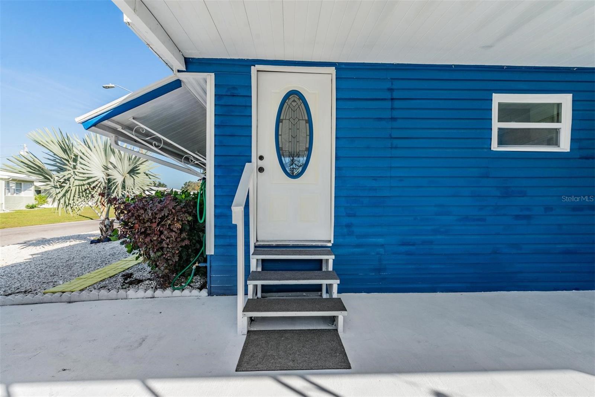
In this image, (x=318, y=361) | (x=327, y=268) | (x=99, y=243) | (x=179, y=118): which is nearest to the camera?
(x=318, y=361)

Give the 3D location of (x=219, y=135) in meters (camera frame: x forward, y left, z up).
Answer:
(2.79, 0.82, 0.66)

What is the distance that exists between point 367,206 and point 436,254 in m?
0.95

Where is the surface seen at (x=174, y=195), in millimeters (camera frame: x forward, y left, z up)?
(3096, 1438, 30)

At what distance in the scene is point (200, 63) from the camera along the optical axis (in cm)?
277

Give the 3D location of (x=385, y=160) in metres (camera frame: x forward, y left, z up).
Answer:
(2.92, -0.97, 0.42)

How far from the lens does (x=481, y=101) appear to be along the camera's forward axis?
116 inches

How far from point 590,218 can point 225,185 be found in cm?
416

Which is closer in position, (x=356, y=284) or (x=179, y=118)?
(x=356, y=284)

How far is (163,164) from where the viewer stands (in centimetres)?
410

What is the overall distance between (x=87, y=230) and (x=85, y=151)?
4164 millimetres

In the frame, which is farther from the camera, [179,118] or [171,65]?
[179,118]

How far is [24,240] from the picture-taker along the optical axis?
6.68 metres

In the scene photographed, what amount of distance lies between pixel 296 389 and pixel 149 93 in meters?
3.03

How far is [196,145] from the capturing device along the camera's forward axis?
200 inches

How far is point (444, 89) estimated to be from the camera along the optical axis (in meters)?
2.93

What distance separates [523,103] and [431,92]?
1093mm

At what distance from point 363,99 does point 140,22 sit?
211cm

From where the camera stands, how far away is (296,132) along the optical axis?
2.91 metres

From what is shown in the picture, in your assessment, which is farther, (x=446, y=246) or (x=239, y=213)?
(x=446, y=246)

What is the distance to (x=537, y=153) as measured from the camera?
9.82ft

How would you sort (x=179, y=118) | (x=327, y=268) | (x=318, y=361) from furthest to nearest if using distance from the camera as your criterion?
(x=179, y=118) → (x=327, y=268) → (x=318, y=361)

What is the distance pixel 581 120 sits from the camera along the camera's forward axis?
3.01 meters
